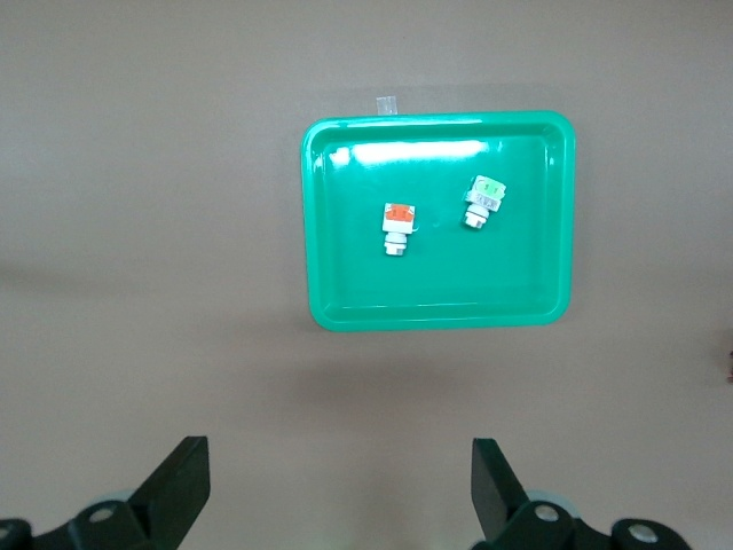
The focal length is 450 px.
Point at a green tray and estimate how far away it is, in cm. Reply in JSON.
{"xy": [499, 274], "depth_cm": 58.9}
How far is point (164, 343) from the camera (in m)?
0.606
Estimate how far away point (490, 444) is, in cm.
14.4
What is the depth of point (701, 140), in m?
0.561
